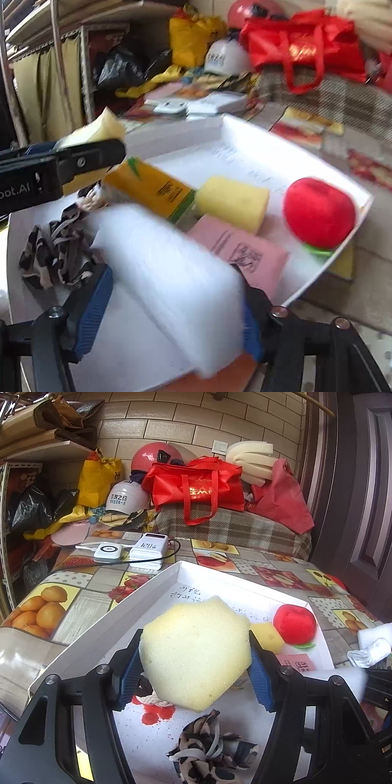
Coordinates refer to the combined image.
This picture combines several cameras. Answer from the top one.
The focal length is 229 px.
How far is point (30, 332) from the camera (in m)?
0.067
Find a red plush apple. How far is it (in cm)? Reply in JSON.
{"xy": [320, 213], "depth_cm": 14.8}
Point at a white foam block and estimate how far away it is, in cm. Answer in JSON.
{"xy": [170, 276], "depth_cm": 10.3}
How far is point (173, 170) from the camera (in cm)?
27.3
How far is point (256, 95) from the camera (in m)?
0.646
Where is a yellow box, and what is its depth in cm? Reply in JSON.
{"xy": [152, 183], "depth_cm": 18.5}
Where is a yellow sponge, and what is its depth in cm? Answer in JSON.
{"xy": [231, 204], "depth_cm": 17.8}
